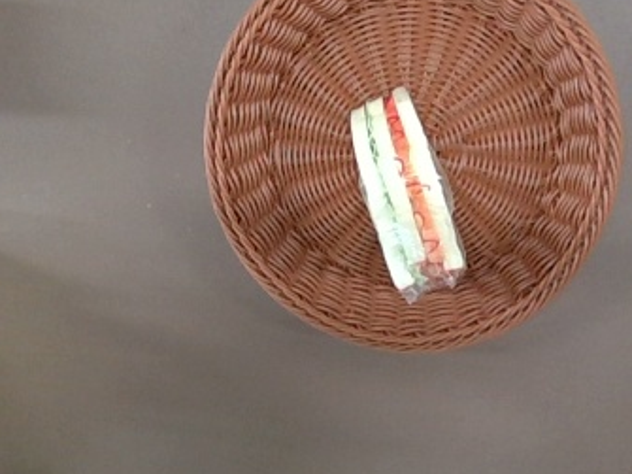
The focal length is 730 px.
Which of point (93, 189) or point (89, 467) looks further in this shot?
point (89, 467)

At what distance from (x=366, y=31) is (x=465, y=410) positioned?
1.045 ft

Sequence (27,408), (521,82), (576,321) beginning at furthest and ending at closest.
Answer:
(27,408) > (576,321) > (521,82)

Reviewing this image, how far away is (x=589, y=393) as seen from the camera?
0.590m

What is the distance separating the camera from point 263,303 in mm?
620

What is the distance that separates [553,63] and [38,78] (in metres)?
0.394

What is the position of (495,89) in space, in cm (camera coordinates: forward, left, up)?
(53.4, -13.2, 10.7)

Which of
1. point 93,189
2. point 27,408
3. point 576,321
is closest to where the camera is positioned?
point 576,321

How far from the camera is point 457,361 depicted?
1.978ft

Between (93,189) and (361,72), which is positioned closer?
(361,72)

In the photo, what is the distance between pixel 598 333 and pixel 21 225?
487 millimetres

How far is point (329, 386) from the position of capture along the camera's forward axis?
62.7cm

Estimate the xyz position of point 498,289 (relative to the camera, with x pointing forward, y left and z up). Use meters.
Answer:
(0.549, -0.140, -0.040)

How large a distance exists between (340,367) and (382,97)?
0.227 meters

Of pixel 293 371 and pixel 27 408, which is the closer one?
pixel 293 371

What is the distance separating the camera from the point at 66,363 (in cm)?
66.3

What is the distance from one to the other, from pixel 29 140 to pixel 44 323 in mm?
157

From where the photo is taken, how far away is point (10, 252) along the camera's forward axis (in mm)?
646

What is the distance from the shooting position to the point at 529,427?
60.5 centimetres

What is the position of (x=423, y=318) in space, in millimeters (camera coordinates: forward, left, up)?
(561, -84, -63)

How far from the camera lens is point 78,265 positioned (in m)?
0.639

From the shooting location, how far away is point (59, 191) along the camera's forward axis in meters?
0.626

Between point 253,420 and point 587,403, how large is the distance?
0.291 metres
